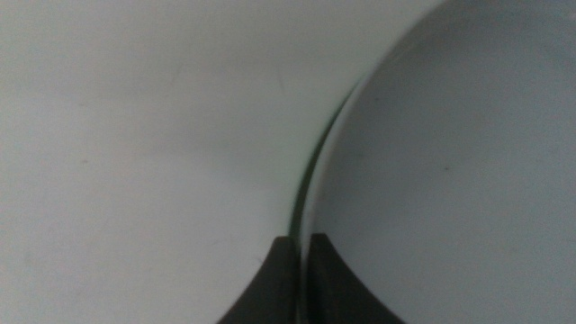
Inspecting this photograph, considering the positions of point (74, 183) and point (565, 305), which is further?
point (565, 305)

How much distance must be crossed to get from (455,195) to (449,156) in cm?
1.6

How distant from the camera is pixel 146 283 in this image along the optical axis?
0.14 meters

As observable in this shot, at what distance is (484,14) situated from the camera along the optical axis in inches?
6.72

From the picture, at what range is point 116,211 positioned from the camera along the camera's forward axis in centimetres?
14.2

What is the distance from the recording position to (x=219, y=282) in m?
0.15

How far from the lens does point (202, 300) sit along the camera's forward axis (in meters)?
0.15

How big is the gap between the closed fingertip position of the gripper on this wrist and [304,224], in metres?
0.03

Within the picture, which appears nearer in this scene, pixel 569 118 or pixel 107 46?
pixel 107 46

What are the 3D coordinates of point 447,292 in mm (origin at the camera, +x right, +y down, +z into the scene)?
(65, 53, 166)

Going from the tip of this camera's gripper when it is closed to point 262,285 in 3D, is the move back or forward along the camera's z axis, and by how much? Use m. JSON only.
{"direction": "back", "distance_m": 0.032}

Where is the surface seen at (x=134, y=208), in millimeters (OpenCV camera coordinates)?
(-54, 16, 144)

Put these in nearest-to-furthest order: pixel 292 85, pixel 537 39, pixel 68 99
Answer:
pixel 68 99
pixel 292 85
pixel 537 39

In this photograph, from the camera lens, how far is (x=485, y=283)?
0.17 meters

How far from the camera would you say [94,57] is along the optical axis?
0.14m

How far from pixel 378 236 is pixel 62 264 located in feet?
0.37

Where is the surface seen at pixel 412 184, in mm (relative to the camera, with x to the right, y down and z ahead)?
(49, 9, 161)

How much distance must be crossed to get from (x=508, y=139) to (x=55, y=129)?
176mm

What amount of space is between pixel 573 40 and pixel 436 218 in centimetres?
10.6

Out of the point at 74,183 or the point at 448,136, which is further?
the point at 448,136

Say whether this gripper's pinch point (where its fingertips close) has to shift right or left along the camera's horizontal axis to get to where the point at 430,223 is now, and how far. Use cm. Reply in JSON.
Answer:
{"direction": "right", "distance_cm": 5.3}

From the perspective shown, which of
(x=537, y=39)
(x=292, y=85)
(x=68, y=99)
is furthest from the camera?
(x=537, y=39)

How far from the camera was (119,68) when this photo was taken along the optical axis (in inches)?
5.58

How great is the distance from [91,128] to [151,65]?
0.098 feet

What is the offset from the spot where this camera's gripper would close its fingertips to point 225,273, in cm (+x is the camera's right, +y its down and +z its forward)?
(-2.7, 1.0, 3.2)

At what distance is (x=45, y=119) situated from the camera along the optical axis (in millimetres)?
136
